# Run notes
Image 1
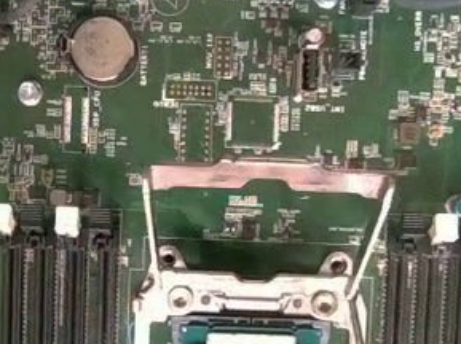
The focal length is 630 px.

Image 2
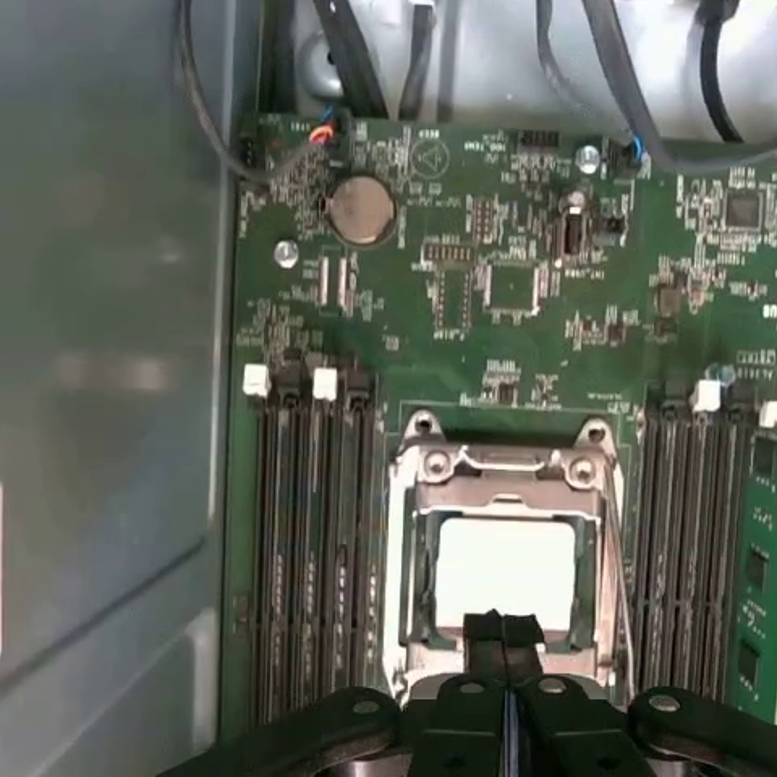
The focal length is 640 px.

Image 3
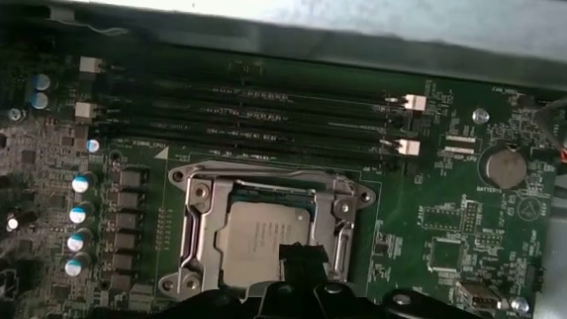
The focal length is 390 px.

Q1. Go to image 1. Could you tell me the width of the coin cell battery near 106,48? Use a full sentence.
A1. The estimated width of the coin cell battery near 106,48 is 0.8 inches.

